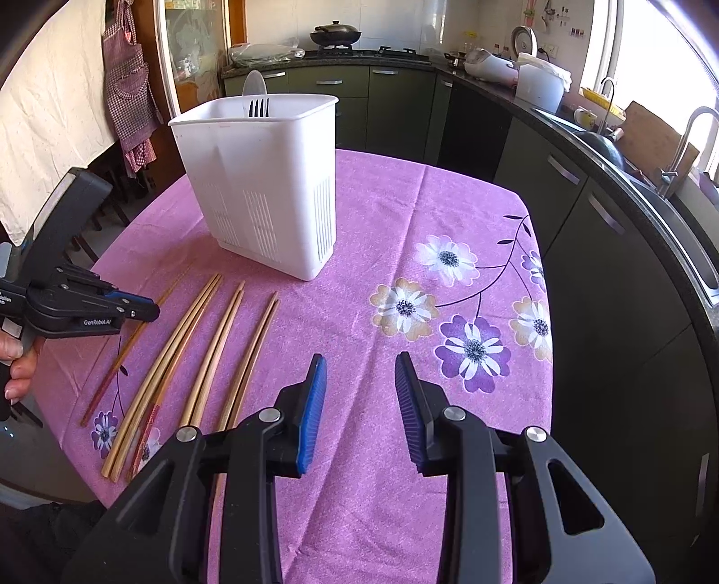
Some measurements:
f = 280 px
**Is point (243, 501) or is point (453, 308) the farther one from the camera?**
point (453, 308)

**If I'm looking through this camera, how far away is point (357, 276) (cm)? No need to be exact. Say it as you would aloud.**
twenty-seven centimetres

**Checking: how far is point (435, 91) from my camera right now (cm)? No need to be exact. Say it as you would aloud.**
one hundred twenty-seven centimetres

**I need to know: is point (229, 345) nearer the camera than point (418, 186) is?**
yes

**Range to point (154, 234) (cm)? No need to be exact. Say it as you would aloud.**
thirty-one centimetres

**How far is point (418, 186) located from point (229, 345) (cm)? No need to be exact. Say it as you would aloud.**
thirty-two centimetres

